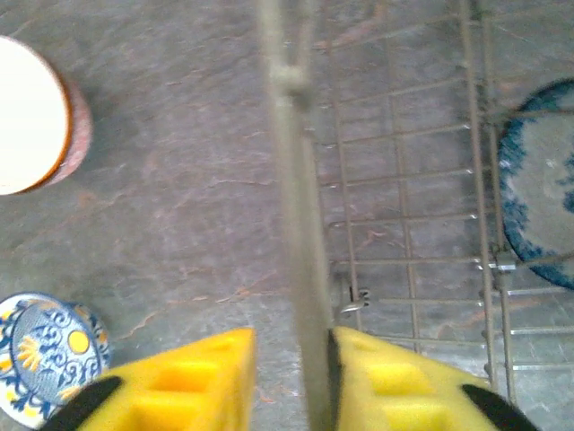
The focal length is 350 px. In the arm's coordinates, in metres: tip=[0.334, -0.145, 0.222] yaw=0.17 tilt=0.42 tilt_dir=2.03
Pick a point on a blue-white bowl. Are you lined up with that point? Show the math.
Blue-white bowl: pixel (536, 144)
Going straight down, the gripper lands at: (321, 244)
Gap right in the picture: about 0.159 m
Gap up in the picture: about 0.075 m
Picture right, in the arm's axes = (cos(yaw), sin(yaw)) = (cos(0.17), sin(0.17)) = (0.986, 0.169)
Picture up, in the arm's axes = (-sin(yaw), cos(yaw)) = (-0.169, 0.986)
Move = gap right * picture right + gap up * picture up = 0.159 * (0.986, 0.169) + 0.075 * (-0.169, 0.986) = (0.144, 0.101) m
Goal = tip + move = (0.334, -0.145) + (0.144, 0.101) = (0.478, -0.044) m
Distance to move = sqrt(0.144^2 + 0.101^2) = 0.176 m
Lined up (within 0.02 m)? 0.176 >= 0.02, so no
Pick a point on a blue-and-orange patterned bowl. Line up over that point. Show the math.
Blue-and-orange patterned bowl: pixel (55, 347)
Going straight down, the gripper lands at: (321, 244)
Gap right in the picture: about -0.262 m
Gap up in the picture: about -0.102 m
Picture right, in the arm's axes = (cos(yaw), sin(yaw)) = (cos(0.17), sin(0.17)) = (0.986, 0.169)
Picture up, in the arm's axes = (-sin(yaw), cos(yaw)) = (-0.169, 0.986)
Move = gap right * picture right + gap up * picture up = -0.262 * (0.986, 0.169) + (-0.102) * (-0.169, 0.986) = (-0.241, -0.145) m
Goal = tip + move = (0.334, -0.145) + (-0.241, -0.145) = (0.093, -0.290) m
Distance to move = sqrt((-0.241)^2 + (-0.145)^2) = 0.281 m
Lined up to begin with (within 0.02 m)? 0.281 >= 0.02, so no
